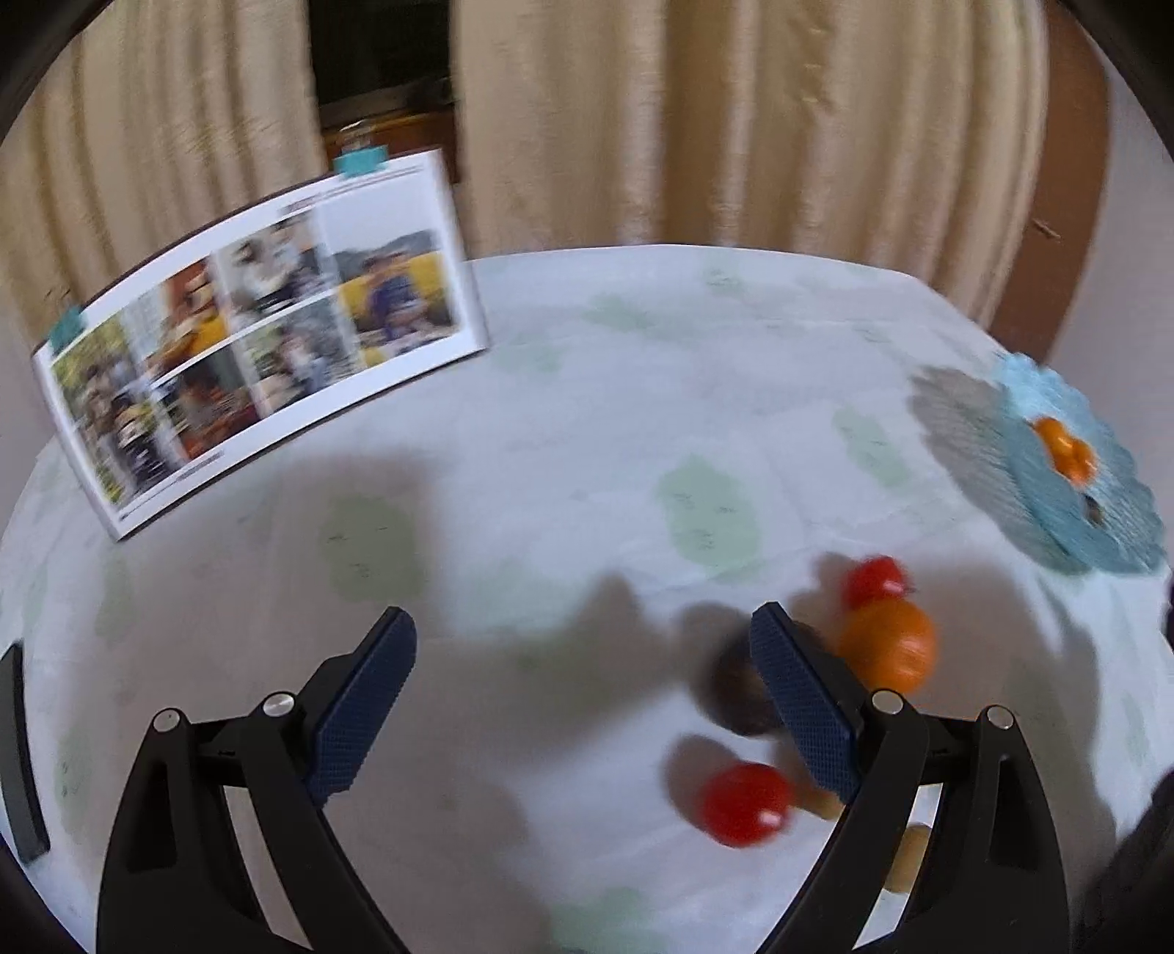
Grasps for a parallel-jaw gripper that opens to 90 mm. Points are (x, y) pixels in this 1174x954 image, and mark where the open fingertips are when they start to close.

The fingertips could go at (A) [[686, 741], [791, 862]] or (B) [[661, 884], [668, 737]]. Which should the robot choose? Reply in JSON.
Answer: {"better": "A", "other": "misses"}

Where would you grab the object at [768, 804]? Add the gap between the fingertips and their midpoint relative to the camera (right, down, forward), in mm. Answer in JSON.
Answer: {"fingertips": [[733, 878], [736, 735]], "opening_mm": 52, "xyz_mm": [49, 103, 111]}

